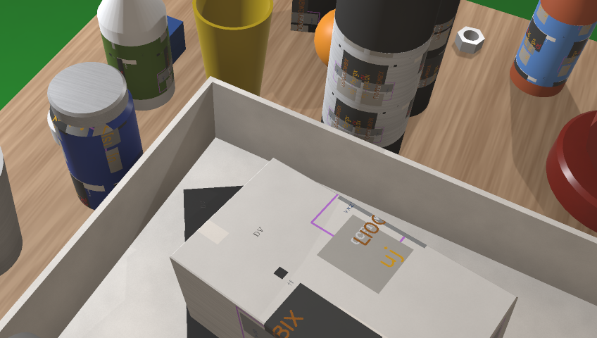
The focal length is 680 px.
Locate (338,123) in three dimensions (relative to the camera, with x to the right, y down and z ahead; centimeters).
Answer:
(3.3, -3.8, 56.9)

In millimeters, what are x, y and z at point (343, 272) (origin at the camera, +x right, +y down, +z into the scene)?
(27, 62, 407)

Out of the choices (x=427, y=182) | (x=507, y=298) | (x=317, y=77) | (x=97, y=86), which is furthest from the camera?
(x=317, y=77)

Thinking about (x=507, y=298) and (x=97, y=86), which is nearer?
(x=507, y=298)

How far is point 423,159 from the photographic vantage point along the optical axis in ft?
2.058

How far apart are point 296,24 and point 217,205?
0.262 metres

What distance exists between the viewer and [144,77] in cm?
61.0

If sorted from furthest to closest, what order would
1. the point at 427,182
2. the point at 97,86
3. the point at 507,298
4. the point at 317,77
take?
the point at 317,77
the point at 427,182
the point at 97,86
the point at 507,298

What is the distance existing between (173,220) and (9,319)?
0.167 meters

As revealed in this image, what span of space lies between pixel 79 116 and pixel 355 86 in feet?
0.678

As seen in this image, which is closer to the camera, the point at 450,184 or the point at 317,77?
the point at 450,184

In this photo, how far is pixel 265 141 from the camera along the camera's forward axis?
0.593 m

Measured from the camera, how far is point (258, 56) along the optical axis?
594mm

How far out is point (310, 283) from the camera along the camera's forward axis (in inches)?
15.87

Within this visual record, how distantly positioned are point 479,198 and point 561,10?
8.35 inches

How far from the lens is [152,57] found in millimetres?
597

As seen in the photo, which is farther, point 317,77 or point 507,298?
point 317,77

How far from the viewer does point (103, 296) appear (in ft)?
1.709

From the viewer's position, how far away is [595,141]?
53.4 centimetres

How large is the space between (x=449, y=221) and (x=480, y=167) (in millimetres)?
97

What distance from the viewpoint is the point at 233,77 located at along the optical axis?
0.602m

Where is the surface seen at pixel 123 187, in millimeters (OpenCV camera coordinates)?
(-129, 14, 498)

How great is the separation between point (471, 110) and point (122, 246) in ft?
1.177
